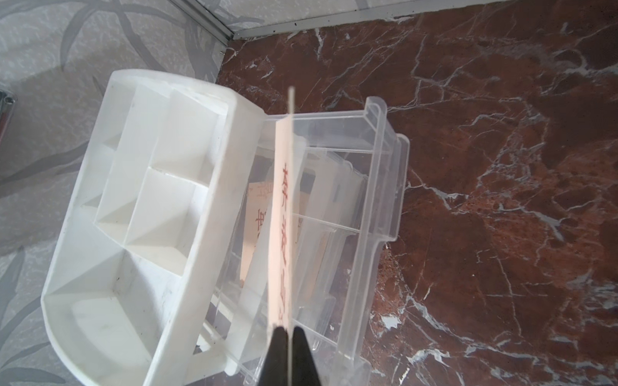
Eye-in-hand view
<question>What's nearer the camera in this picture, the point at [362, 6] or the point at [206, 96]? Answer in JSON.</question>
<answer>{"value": "point at [206, 96]"}</answer>
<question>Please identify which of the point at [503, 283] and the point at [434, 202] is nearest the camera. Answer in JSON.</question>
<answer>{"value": "point at [503, 283]"}</answer>
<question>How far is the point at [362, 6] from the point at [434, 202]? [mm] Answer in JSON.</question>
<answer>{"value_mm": 333}</answer>
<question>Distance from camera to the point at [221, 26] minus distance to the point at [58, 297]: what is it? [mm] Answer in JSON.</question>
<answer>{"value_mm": 388}</answer>
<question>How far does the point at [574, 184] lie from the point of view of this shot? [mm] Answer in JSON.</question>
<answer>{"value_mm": 257}</answer>
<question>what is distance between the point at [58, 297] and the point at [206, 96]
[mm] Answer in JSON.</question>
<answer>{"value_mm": 251}</answer>
